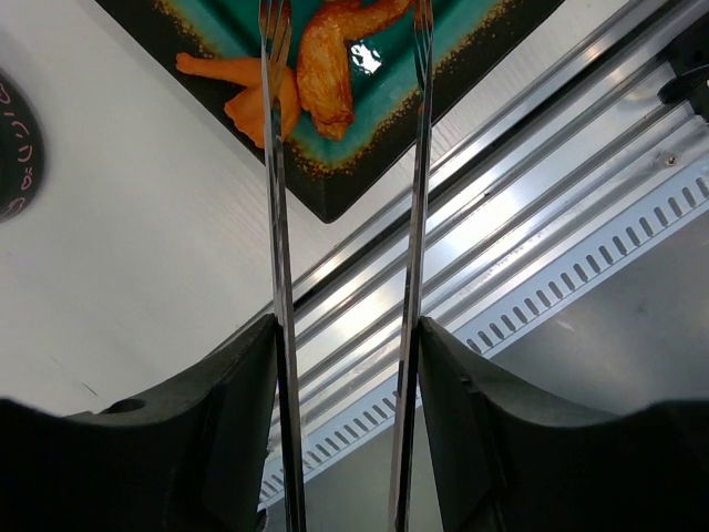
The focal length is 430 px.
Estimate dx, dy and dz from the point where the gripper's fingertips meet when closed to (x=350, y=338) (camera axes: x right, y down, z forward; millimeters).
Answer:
(-2, 35, 195)

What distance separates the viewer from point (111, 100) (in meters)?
0.276

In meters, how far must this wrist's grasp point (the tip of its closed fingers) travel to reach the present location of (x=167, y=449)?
0.095

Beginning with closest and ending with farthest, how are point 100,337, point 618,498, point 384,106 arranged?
point 618,498 < point 384,106 < point 100,337

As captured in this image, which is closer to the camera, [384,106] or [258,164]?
[384,106]

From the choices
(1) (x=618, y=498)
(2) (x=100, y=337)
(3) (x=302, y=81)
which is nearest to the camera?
(1) (x=618, y=498)

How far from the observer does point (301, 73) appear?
0.802 ft

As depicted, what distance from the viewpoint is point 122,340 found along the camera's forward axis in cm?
34.1

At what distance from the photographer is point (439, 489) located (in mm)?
115

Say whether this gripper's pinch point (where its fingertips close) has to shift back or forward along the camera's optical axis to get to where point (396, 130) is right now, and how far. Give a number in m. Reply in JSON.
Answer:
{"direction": "forward", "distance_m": 0.119}

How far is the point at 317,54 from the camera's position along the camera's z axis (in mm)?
240

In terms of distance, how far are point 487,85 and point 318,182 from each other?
0.126 metres

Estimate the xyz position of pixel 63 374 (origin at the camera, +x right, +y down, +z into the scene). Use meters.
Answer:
(-0.241, 0.086, 0.352)

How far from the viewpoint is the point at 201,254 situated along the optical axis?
31.6cm

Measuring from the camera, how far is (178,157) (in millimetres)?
291

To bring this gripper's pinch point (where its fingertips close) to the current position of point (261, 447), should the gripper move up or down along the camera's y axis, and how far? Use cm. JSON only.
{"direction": "down", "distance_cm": 2.9}

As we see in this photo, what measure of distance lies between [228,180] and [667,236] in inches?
12.67

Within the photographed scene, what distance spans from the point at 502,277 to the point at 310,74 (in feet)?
0.648

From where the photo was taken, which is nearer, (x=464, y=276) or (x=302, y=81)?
(x=302, y=81)

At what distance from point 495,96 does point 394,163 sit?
7.8 centimetres

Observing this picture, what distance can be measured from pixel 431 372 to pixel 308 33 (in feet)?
0.663

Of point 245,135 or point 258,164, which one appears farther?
point 258,164

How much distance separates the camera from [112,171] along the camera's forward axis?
0.293 metres

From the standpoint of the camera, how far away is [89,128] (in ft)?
0.926

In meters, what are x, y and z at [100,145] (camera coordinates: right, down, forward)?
(-0.171, -0.083, 0.286)

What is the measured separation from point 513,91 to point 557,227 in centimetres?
10.2

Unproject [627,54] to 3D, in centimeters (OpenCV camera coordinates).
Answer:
(17.5, -13.8, 27.4)
